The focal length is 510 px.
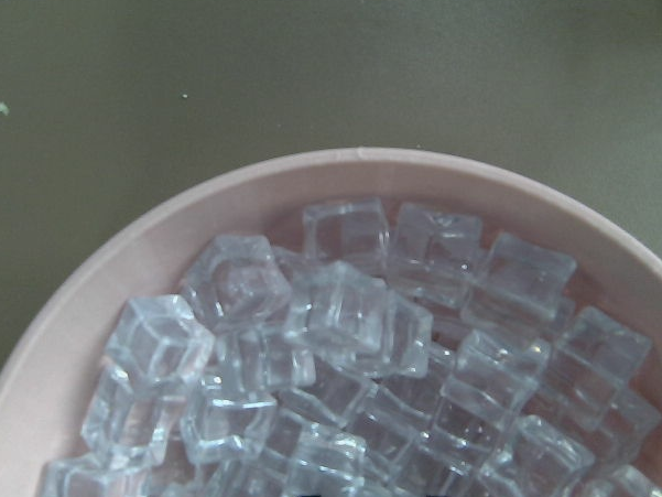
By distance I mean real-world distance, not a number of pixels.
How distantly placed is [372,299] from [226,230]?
0.157 feet

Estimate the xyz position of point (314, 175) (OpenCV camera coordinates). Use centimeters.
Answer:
(-0.4, -1.9, 13.1)

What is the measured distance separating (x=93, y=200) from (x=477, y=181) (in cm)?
17.7

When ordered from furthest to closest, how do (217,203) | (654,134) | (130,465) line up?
(654,134)
(130,465)
(217,203)

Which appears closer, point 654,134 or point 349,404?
point 349,404

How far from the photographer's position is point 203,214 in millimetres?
134

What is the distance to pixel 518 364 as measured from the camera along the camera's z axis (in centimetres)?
14.7

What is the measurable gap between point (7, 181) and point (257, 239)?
0.146 m

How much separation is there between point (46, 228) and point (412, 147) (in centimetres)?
16.8

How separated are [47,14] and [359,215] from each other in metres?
0.192

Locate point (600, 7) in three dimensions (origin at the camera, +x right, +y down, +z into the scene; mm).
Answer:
(119, -107, 224)

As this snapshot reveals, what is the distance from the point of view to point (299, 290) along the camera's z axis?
153 millimetres

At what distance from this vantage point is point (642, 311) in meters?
0.133

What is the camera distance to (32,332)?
12.4 cm

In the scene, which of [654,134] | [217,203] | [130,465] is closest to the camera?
[217,203]

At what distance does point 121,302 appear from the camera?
0.148m

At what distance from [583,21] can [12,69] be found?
0.260 meters

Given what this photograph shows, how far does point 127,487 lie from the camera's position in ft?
0.490

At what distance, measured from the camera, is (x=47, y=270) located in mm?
229

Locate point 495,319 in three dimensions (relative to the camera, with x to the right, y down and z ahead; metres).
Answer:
(0.047, 0.020, 0.147)

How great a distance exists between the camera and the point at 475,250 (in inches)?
5.80

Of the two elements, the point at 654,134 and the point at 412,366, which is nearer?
the point at 412,366
